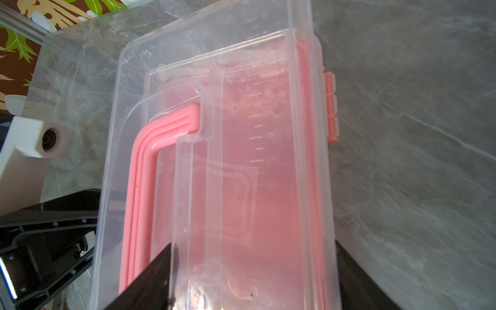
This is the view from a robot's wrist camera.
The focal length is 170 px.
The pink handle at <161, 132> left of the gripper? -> Yes.
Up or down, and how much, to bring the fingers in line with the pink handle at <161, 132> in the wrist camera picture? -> Up by 4.9 centimeters.
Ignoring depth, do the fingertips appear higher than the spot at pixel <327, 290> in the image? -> Yes.
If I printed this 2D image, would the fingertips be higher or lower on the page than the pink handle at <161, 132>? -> Lower.
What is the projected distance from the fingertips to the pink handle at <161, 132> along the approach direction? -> 4.2 centimeters.
